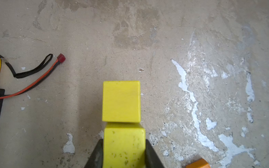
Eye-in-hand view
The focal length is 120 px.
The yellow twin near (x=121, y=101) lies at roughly 88 mm from the camera.
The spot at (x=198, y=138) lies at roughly 186 mm from the camera.
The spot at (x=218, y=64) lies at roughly 197 mm from the camera.
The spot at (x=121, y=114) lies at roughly 87 mm from the camera.
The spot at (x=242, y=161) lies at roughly 182 mm from the camera.
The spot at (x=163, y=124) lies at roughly 188 mm from the camera.
